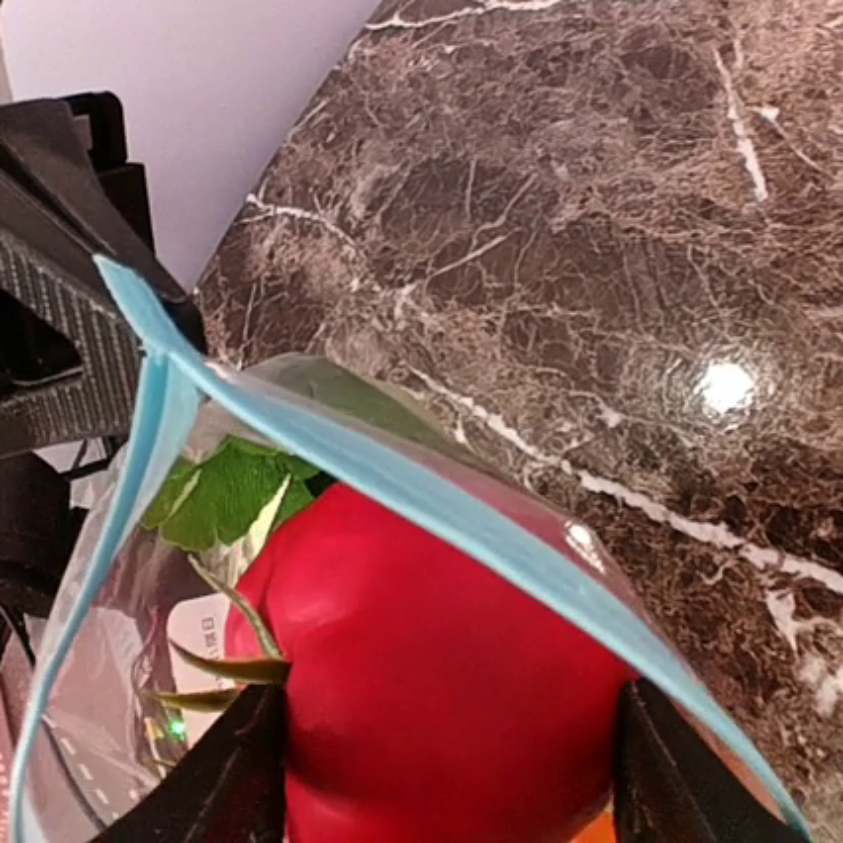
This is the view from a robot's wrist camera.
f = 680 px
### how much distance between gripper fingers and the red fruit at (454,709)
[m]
0.015 m

